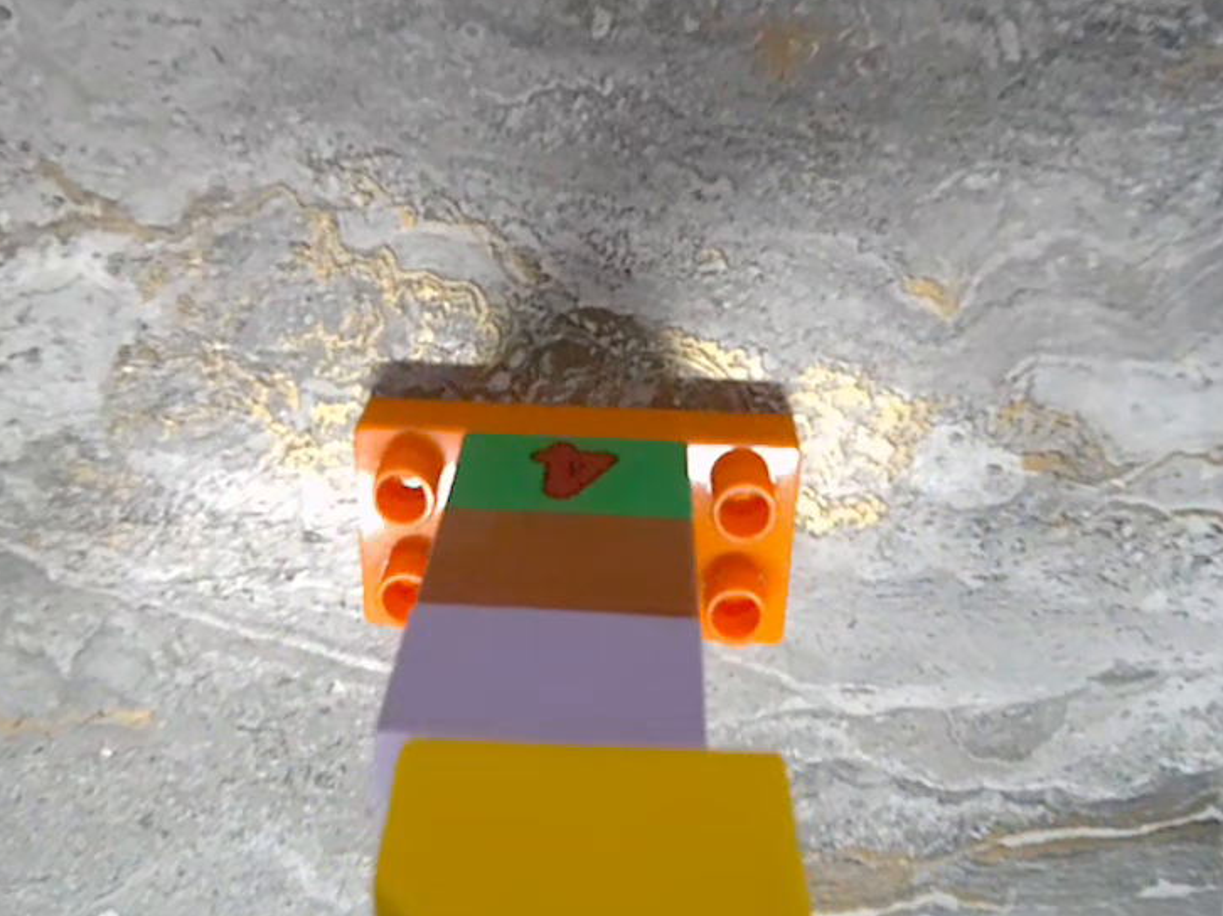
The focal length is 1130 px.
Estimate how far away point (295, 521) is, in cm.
17.8
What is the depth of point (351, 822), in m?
0.200
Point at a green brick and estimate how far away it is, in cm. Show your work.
Pixel: (640, 489)
Edges: (456, 470), (689, 482)
Size in the image = √((689 − 456)² + (482 − 470)²) = 233 px
Physical size ≈ 3.0 cm
Distance = focal length × physical size ÷ size in the image = 1130 × 3.0 ÷ 233 = 14.5 cm
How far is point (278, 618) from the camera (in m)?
0.185
